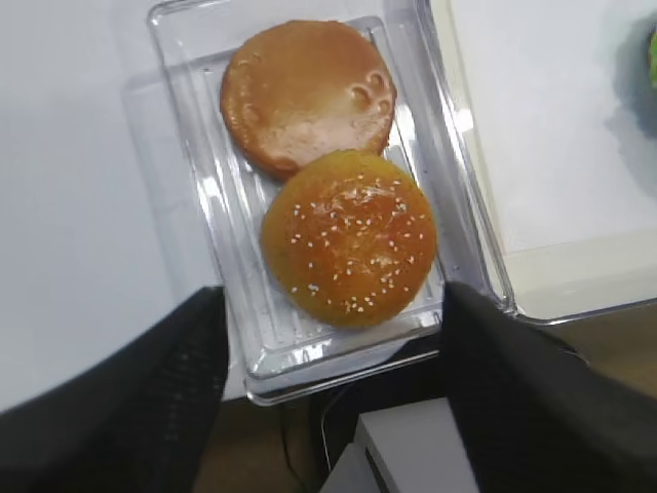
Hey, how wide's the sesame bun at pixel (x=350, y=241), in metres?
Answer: 0.083
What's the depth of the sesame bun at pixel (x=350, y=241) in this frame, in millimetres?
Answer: 231
